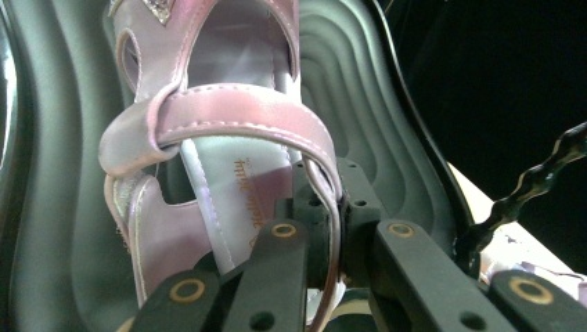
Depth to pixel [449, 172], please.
about 9.4 in
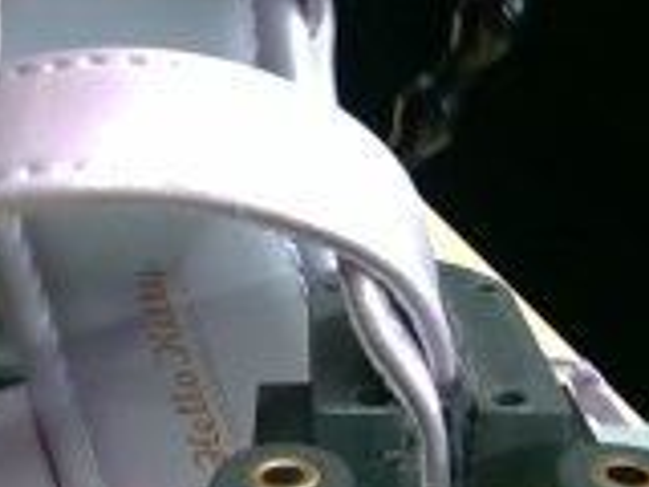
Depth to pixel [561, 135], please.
about 45.6 in
